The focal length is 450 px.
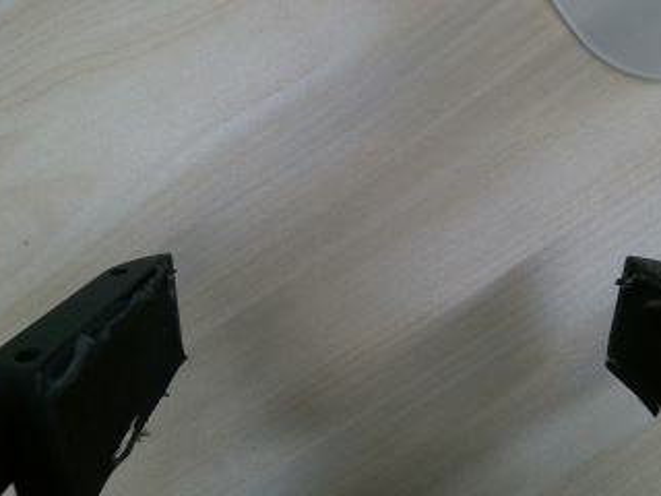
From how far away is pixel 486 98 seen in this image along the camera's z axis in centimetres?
12.0

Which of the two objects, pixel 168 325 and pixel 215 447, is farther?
pixel 215 447

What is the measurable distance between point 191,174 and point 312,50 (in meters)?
0.048

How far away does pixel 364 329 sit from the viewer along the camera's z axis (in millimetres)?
118

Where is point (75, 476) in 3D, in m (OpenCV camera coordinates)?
(-0.036, 0.032, 0.065)

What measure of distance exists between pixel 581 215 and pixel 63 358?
0.119 m

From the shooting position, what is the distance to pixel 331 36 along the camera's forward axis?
4.89 inches

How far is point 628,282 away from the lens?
8.0cm

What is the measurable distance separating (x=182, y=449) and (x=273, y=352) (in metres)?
0.035

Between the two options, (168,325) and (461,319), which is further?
(461,319)

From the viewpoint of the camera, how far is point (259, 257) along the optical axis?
0.398 ft

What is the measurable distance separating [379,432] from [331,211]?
59mm

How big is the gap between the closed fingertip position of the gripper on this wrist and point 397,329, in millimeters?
15

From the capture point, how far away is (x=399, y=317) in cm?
11.8

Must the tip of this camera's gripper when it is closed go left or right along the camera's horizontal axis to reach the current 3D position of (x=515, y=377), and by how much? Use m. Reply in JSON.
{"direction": "right", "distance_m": 0.033}

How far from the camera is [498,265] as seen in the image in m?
0.117

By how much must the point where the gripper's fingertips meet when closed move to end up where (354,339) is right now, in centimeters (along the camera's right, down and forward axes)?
(-0.9, 1.7, 0.5)

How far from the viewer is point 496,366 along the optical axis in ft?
0.377

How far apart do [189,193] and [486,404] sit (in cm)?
9.7

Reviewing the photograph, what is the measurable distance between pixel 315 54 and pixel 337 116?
0.74 inches

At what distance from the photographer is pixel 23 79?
0.129 metres

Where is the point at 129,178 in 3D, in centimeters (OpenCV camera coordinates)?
(-5.5, -1.9, 12.5)

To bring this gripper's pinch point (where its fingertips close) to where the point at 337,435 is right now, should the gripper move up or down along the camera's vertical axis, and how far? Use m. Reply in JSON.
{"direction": "down", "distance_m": 0.041}

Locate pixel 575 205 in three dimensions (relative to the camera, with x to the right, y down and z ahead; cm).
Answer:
(6.6, -1.1, 11.6)
